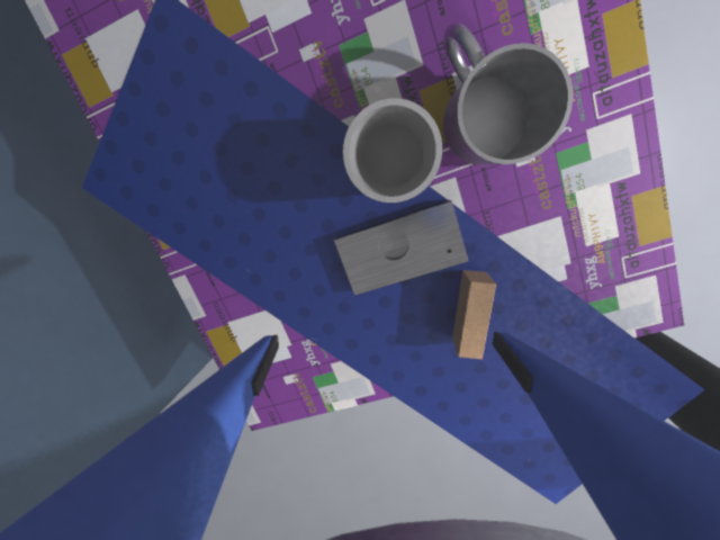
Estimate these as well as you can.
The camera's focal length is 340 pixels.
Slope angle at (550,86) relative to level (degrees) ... 90
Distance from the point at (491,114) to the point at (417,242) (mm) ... 129
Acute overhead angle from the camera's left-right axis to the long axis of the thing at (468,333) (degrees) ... 86
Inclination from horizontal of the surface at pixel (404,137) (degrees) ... 0
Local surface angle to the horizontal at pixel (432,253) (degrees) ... 0
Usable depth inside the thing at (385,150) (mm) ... 75
